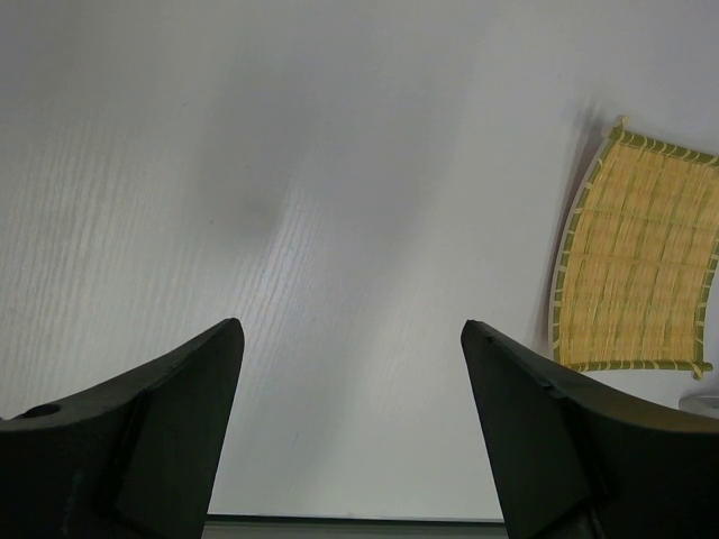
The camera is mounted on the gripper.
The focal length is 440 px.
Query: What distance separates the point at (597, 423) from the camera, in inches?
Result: about 3 inches
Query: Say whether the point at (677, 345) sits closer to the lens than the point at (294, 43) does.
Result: no
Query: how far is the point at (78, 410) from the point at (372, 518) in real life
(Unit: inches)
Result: about 14 inches
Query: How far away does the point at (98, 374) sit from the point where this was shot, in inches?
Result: about 10 inches
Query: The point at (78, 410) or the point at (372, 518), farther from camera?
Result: the point at (372, 518)
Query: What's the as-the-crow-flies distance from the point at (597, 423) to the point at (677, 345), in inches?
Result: about 19 inches
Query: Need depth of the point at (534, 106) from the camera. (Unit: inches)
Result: about 13 inches
